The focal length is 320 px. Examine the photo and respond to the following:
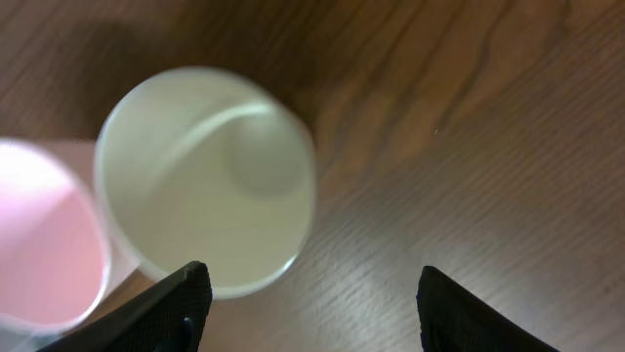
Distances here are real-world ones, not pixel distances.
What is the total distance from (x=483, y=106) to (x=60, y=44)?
0.812 ft

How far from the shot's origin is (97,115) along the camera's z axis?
0.643 ft

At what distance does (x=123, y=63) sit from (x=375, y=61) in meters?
0.147

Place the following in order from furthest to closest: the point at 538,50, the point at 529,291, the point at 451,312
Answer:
the point at 529,291
the point at 538,50
the point at 451,312

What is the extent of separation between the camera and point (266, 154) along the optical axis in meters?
0.185

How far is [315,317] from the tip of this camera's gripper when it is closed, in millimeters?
122

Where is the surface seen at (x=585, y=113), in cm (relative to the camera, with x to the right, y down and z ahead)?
(13.9, -3.1, 15.9)

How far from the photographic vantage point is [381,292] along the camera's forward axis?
0.634 ft

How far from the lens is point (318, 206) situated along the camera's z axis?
7.39 inches

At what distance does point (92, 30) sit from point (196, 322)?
0.186 meters

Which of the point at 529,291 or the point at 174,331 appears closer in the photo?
the point at 174,331

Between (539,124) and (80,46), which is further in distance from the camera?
(80,46)

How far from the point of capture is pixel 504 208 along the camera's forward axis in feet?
0.569

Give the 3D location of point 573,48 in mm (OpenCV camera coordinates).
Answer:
(129, -62, 154)

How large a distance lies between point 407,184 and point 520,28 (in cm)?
9.4

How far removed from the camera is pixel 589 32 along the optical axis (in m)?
0.152

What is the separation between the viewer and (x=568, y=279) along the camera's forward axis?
6.93 inches

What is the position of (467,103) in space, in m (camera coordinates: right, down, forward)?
(0.083, -0.037, 0.165)

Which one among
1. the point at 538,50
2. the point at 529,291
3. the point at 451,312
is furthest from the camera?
the point at 529,291

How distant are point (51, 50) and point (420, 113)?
22.3cm

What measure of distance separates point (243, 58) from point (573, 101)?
0.173 metres

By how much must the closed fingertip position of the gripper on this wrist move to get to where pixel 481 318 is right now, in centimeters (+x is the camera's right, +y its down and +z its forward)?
(3.5, -0.6, -3.1)

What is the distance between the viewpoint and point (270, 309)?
0.206 m

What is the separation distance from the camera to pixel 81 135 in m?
0.200

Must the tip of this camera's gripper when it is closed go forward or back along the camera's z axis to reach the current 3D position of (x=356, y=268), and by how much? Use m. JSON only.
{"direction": "forward", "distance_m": 0.097}

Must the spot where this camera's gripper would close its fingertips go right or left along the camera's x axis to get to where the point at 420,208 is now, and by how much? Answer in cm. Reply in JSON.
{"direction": "right", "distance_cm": 6.3}
